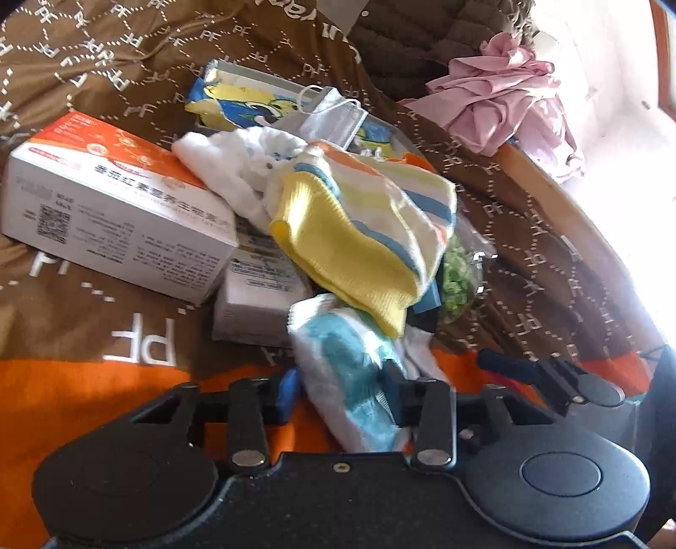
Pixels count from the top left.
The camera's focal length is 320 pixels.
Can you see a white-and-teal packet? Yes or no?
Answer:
yes
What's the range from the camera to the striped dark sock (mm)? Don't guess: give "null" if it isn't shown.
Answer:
null
